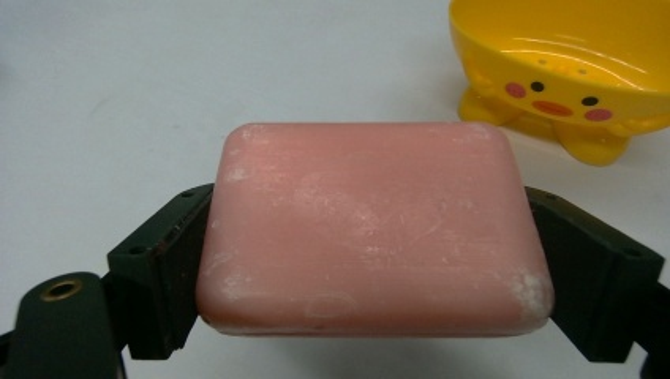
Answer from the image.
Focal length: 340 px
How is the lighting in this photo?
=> The lighting is rather dim and even, with a greyish cast over the white surface.
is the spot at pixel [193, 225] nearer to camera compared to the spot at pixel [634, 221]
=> yes
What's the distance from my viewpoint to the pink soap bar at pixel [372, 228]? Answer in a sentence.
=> I'd say 7.4 cm.
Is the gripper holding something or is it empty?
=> The gripper is holding a pink bar between its jaws.
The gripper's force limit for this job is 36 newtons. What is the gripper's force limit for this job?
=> 36 newtons
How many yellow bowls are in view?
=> There is one yellow bowl in view.
